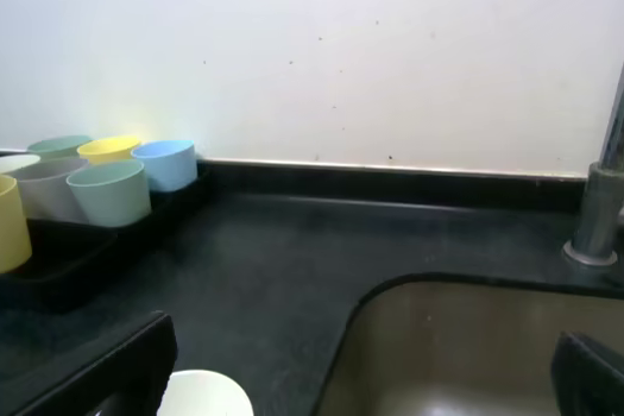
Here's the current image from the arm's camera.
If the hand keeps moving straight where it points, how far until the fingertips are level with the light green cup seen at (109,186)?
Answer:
~11.4 inches
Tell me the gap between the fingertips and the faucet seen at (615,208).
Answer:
~13.6 inches
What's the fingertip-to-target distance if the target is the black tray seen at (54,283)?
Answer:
~14.1 inches
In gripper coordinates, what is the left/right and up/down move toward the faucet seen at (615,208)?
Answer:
8.9 inches right, then 3.7 inches down
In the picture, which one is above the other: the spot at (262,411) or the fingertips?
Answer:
the fingertips
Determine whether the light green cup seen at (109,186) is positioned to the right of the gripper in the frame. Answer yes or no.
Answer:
no
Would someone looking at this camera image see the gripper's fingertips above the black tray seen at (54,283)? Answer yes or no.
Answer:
no
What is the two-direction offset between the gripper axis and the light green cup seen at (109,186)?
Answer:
10.6 inches left, then 3.8 inches down
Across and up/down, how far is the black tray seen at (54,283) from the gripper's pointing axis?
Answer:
10.7 inches left, then 5.6 inches down
